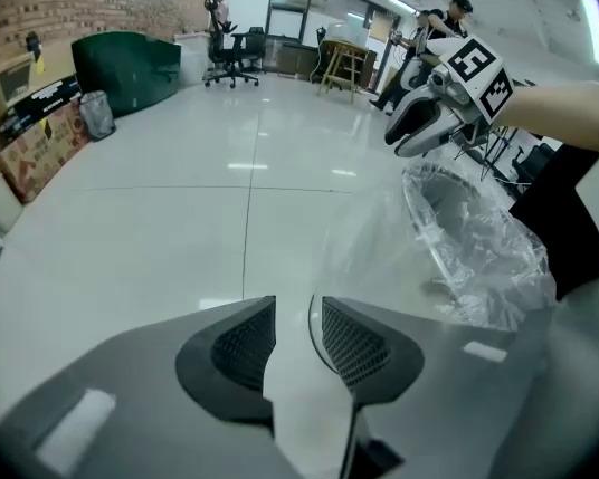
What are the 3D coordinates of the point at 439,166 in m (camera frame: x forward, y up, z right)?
(0.173, 0.091, 0.187)

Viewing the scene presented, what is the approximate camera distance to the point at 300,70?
95.17 inches

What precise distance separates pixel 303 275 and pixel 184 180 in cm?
49.0

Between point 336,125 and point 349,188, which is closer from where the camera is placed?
point 349,188

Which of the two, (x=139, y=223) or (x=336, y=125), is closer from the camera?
(x=139, y=223)

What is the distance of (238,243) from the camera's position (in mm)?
399

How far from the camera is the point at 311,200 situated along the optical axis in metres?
0.531

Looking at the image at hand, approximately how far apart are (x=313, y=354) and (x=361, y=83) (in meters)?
4.638

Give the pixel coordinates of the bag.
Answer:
(472,245)

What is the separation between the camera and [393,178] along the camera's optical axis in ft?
2.419

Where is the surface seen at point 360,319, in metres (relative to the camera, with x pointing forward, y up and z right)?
(0.075, -0.039, 0.029)

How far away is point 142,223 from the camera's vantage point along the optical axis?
0.365 metres

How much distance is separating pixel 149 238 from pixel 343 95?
3.061 m

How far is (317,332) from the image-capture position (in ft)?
1.060

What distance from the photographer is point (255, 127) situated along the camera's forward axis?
0.783 m

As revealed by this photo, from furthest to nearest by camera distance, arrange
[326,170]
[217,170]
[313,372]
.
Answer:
[326,170] > [217,170] > [313,372]

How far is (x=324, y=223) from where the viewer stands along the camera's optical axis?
1.596 ft

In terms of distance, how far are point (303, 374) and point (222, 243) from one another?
328mm
